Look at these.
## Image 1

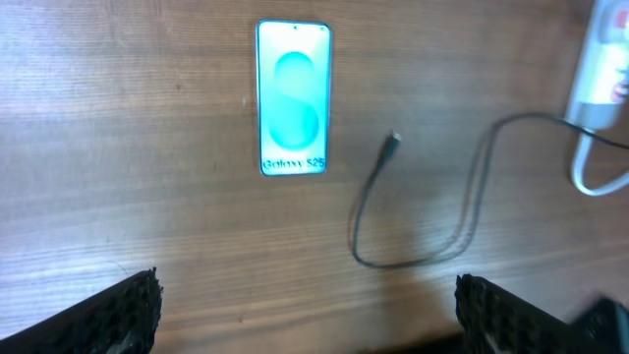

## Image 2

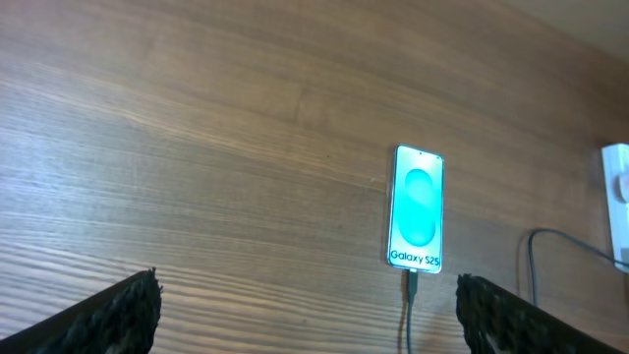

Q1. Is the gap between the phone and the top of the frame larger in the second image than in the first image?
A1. Yes.

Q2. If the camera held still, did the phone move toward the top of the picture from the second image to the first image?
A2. Yes.

